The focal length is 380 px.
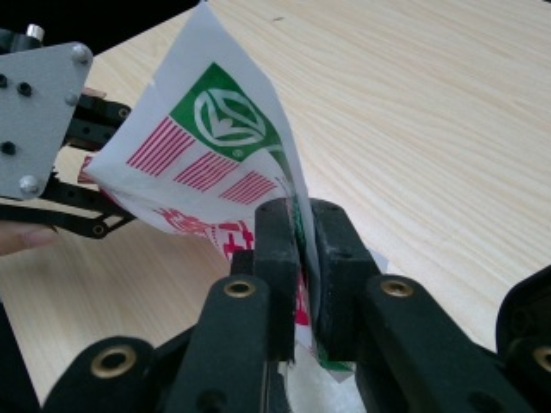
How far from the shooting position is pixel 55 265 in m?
0.279

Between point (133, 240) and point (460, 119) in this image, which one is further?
point (460, 119)

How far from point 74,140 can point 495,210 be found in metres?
0.278

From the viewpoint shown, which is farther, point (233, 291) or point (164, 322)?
point (164, 322)

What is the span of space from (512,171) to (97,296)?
1.068ft

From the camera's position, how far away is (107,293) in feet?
0.863

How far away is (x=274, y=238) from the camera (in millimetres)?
87

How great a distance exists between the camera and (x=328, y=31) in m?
0.426

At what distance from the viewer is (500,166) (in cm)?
29.8

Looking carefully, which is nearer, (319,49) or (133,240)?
(133,240)

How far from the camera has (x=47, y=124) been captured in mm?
125

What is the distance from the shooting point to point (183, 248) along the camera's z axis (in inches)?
10.96

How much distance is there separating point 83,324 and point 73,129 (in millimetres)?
143

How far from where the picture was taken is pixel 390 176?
0.301 metres

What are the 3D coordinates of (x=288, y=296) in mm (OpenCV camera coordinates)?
(3, 19, 78)

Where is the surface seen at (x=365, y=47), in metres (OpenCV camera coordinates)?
(0.096, -0.171, 0.402)

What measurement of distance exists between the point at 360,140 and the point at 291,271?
0.880ft

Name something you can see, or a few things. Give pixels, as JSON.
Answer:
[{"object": "bag", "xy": [200, 147]}]
